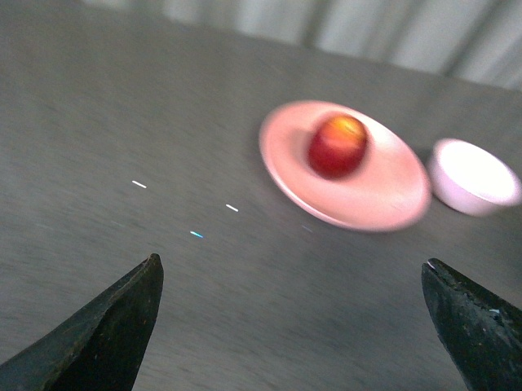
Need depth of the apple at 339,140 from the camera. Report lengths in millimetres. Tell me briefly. About 375 mm.
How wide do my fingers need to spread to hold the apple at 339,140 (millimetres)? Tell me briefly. Probably around 64 mm.
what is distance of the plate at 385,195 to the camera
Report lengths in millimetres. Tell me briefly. Depth: 426 mm.
